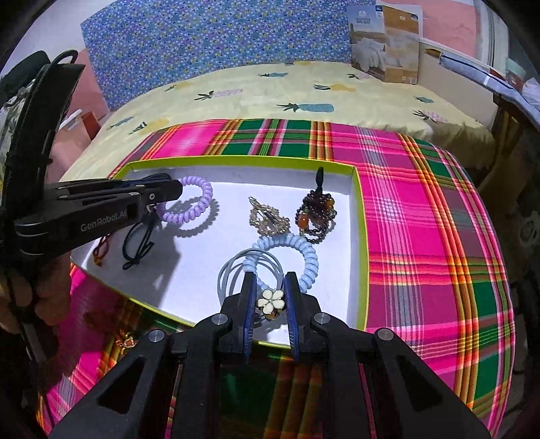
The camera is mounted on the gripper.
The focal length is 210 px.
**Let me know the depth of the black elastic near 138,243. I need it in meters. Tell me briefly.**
I'd estimate 0.175 m.

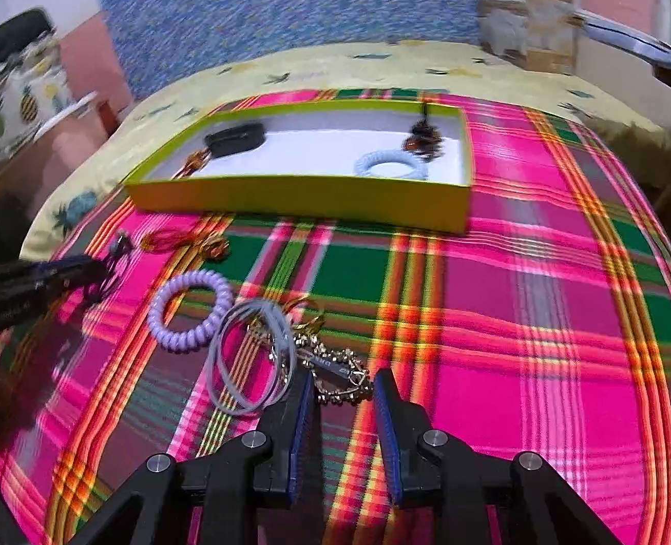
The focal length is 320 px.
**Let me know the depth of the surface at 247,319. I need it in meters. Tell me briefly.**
I'd estimate 0.153 m.

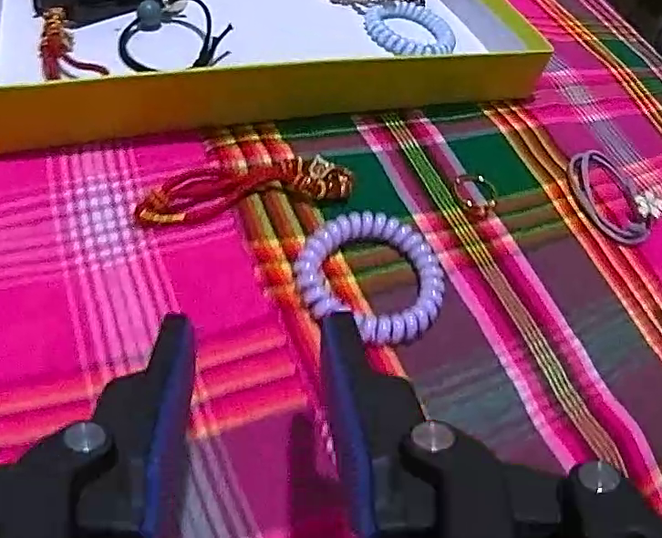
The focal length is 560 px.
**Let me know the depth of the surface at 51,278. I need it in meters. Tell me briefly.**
I'd estimate 0.167 m.

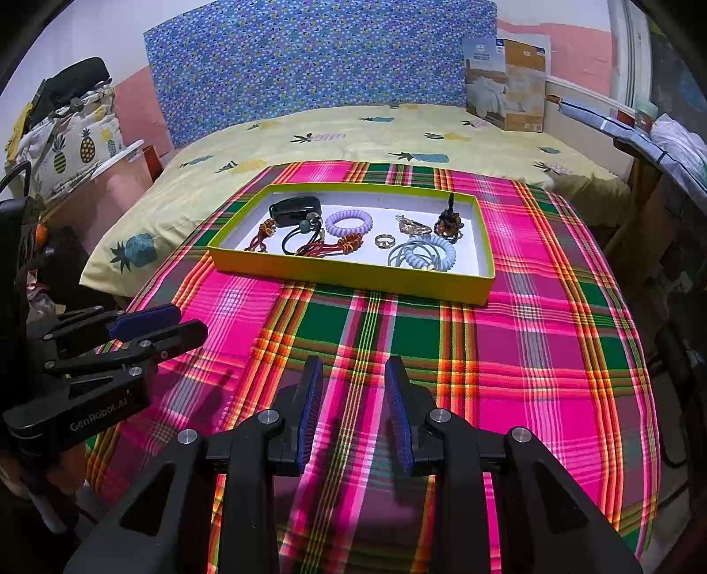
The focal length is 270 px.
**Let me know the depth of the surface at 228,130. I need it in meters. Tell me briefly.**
I'd estimate 1.113 m.

